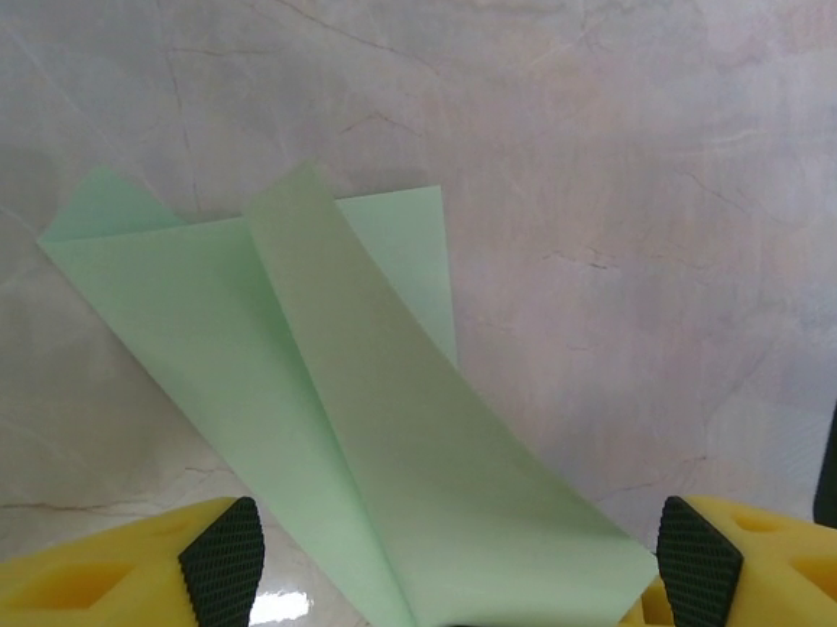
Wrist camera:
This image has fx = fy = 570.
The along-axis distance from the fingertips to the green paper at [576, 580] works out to 18 mm.
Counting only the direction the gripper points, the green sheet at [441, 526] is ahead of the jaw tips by 25 mm.
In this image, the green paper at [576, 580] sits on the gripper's right.
